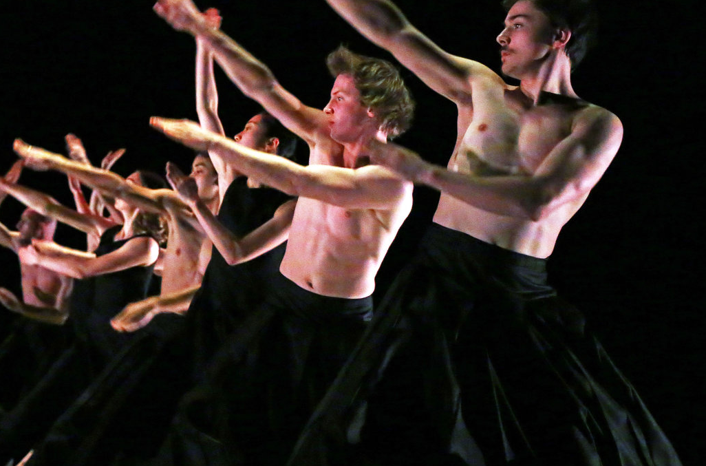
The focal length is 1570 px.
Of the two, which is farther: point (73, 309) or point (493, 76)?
point (73, 309)

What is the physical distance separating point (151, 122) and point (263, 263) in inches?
49.8

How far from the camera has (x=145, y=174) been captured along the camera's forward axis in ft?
16.9

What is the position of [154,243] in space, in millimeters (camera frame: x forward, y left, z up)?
(5902, 751, -39)

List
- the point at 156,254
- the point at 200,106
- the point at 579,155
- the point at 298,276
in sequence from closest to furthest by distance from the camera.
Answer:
the point at 579,155
the point at 298,276
the point at 200,106
the point at 156,254

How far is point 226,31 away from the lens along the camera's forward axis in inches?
278

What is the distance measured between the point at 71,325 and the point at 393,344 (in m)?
3.83

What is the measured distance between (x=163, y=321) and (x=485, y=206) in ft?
7.36

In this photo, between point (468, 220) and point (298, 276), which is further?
point (298, 276)

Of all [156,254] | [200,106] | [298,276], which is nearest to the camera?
[298,276]

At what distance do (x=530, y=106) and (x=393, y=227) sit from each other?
733 millimetres

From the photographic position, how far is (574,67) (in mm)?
2980

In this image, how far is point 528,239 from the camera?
9.06ft

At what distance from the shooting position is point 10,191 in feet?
21.1

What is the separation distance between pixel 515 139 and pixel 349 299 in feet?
2.82

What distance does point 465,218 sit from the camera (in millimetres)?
2759

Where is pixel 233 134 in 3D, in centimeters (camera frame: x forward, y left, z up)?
(738, 56, 46)

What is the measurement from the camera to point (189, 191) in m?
3.28

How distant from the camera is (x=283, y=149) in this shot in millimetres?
4667

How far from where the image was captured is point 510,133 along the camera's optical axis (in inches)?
111

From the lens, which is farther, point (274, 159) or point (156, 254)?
point (156, 254)

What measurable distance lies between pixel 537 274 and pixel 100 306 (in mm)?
3656

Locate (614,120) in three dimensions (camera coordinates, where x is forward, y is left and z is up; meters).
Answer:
(2.76, -0.46, 0.20)
